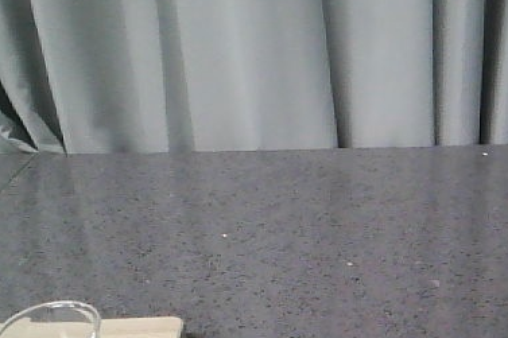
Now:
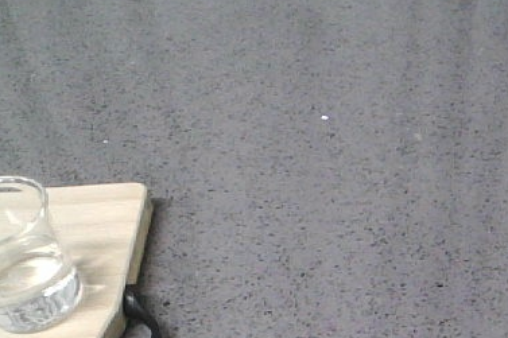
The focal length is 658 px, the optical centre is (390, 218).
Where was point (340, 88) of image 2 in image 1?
[364, 238]
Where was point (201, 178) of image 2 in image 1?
[233, 315]
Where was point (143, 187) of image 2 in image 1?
[180, 321]
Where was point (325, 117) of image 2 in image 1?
[350, 264]
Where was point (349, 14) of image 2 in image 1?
[375, 175]
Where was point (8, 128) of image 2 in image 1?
[60, 268]
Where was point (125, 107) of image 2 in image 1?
[168, 251]
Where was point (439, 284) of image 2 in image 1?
out of view
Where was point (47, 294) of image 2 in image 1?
out of view
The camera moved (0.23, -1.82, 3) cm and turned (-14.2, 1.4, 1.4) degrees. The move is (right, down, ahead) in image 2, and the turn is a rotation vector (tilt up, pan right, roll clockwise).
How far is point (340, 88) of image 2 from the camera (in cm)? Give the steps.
Match in image 1: (364, 238)
Lens distortion: small
Without the rotation = (364, 238) rotated by (14.2, -1.4, -1.4) degrees = (345, 73)
Shift in y = 73 - 88 = -15 px
Pixels from centre = 73 - 218 = -145 px
Depth = (focal length * move down - pixels from centre * move ahead) / shift = (658 * (-1.82) - (-145) * 3) / (-15) = (-1197.56 - (-435)) / (-15) = -762.56 / (-15) = 50.8 cm
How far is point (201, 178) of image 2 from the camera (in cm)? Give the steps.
Match in image 1: (233, 315)
Lens distortion: small
Without the rotation = (233, 315) rotated by (14.2, -1.4, -1.4) degrees = (217, 155)
Shift in y = 155 - 178 = -23 px
Pixels from centre = 155 - 218 = -63 px
Depth = (focal length * move down - pixels from centre * move ahead) / shift = (658 * (-1.82) - (-63) * 3) / (-23) = (-1197.56 - (-189)) / (-23) = -1008.56 / (-23) = 43.9 cm
